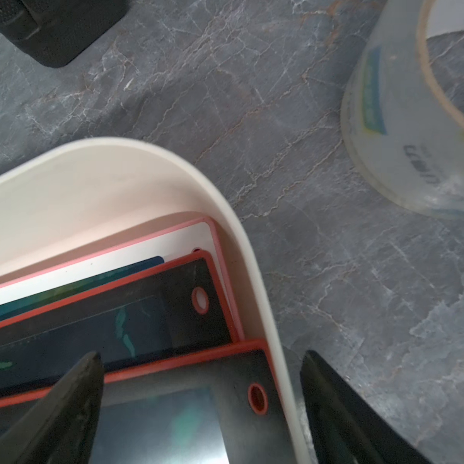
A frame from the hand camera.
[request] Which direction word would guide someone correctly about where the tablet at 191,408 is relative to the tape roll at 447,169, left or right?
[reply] left
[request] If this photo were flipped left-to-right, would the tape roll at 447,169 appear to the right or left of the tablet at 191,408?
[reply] left
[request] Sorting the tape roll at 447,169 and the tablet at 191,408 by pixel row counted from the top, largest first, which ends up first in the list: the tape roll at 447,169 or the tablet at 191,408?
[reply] the tablet
